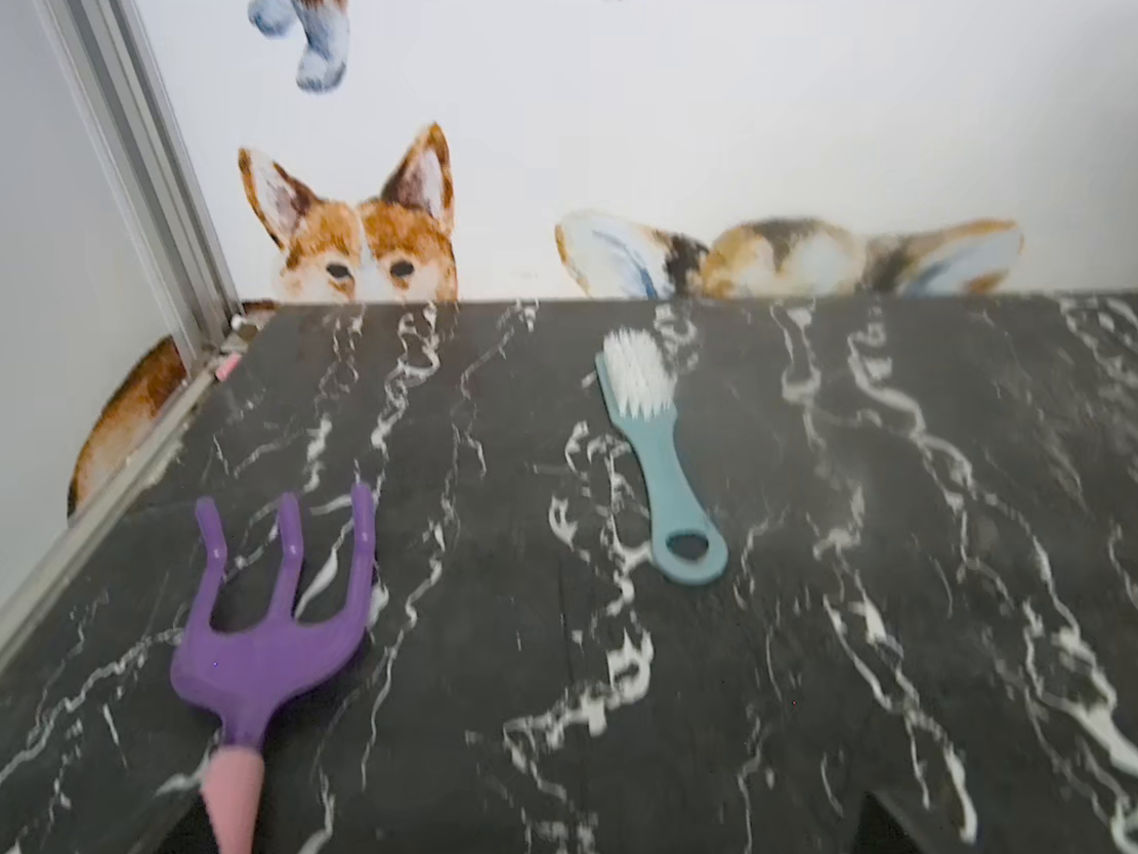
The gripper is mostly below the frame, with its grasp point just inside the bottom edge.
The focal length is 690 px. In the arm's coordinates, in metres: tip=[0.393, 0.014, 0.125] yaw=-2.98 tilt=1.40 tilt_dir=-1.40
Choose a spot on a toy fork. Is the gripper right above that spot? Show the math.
Toy fork: pixel (271, 628)
Going straight down, the gripper lands: below the picture
Offset right in the picture: about -0.106 m
Offset up in the picture: about 0.124 m
Picture right, in the arm's axes = (cos(yaw), sin(yaw)) = (cos(-2.98), sin(-2.98)) = (-0.987, -0.161)
Picture up, in the arm's axes = (-sin(yaw), cos(yaw)) = (0.161, -0.987)
Move = offset right * picture right + offset up * picture up = -0.106 * (-0.987, -0.161) + 0.124 * (0.161, -0.987) = (0.125, -0.105) m
New position = tip + move = (0.393, 0.014) + (0.125, -0.105) = (0.518, -0.091) m
Length of the move = sqrt(0.125^2 + (-0.105)^2) = 0.163 m
Lined up (within 0.02 m)? 0.163 >= 0.02, so no
